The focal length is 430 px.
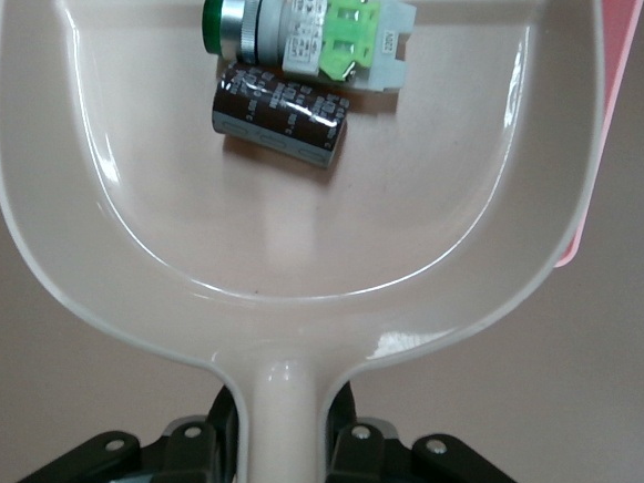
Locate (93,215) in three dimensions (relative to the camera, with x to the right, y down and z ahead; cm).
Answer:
(-9.9, -1.1, 18.4)

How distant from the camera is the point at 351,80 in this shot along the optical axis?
18.9cm

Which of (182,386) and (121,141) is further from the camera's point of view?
(182,386)

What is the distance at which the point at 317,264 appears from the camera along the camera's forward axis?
19.6 centimetres

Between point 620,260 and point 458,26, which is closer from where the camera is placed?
point 458,26

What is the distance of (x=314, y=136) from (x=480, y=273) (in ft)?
0.294

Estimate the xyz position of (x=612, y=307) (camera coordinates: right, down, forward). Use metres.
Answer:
(0.290, 0.066, 0.429)

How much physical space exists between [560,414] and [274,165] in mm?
443

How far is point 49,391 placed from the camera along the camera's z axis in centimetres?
38.0

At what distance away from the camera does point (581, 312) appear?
1.400 ft

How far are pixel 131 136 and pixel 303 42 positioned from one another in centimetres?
8.9

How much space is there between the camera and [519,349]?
430 millimetres

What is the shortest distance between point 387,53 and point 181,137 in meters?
0.100

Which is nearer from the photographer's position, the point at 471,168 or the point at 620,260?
the point at 471,168

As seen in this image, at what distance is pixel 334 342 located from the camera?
0.158 metres

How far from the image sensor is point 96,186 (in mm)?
193

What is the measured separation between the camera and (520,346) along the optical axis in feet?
1.407

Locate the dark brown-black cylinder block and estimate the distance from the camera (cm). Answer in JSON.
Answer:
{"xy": [279, 120], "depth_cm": 18.5}
